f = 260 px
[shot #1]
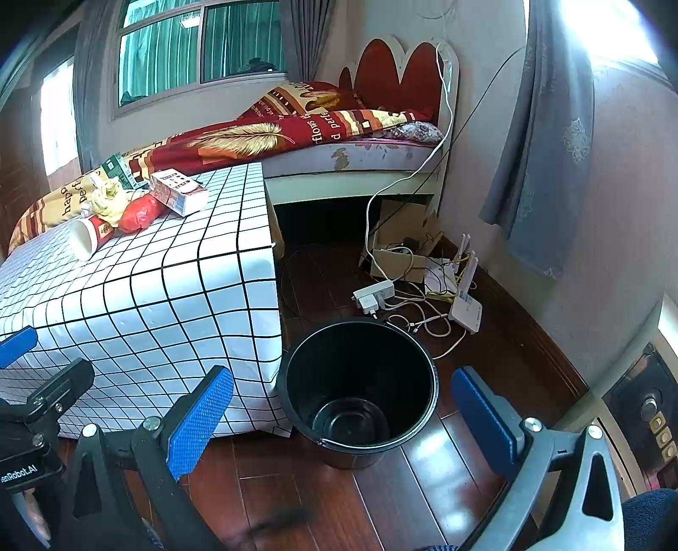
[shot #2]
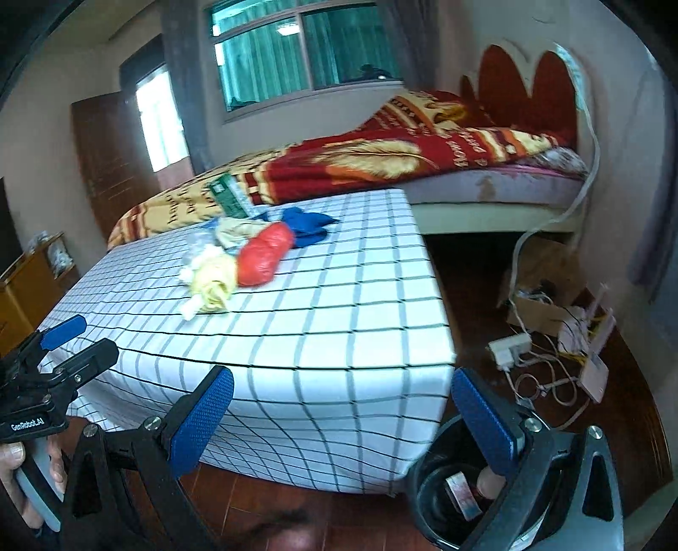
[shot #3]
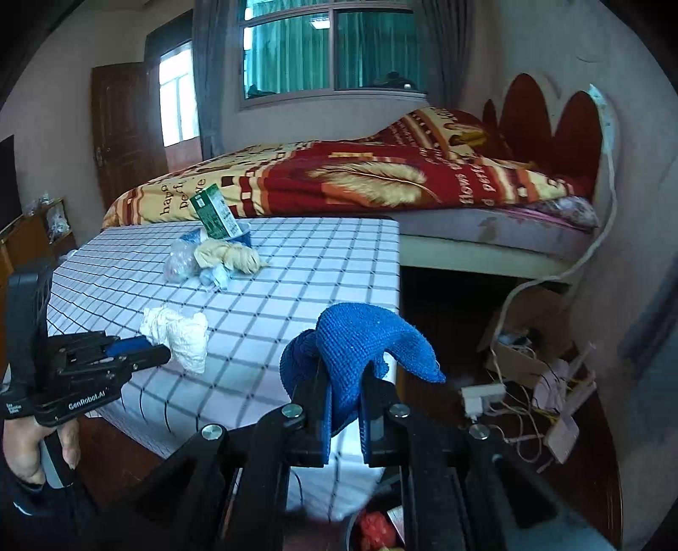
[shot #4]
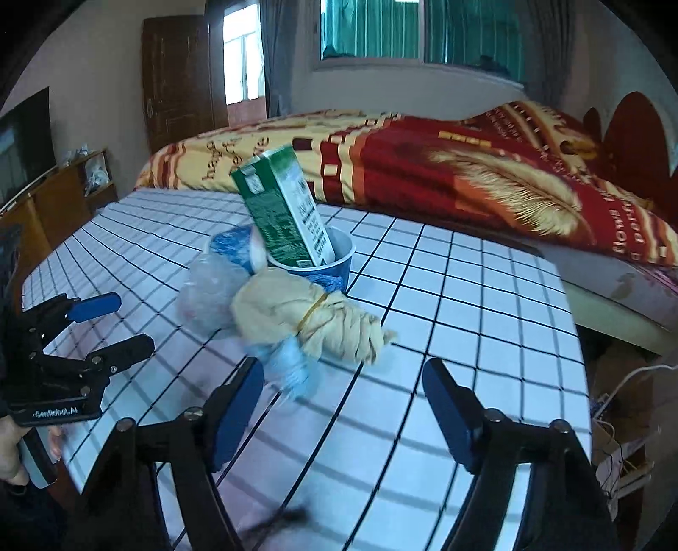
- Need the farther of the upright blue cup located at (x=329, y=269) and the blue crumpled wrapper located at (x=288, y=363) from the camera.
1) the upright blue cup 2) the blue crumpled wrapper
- 1
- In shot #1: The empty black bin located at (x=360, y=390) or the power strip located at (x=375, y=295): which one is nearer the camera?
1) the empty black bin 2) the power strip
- 1
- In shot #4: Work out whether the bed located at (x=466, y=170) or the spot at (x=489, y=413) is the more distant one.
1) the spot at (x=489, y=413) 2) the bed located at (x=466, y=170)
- 2
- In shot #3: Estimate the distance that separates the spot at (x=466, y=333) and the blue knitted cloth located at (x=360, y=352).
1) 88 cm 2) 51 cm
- 1
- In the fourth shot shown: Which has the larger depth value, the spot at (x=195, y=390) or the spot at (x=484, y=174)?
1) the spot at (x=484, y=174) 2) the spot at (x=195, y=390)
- 1
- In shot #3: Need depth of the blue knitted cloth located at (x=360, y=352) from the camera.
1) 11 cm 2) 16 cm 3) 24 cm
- 1
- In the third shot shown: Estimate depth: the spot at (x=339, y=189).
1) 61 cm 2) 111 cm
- 1
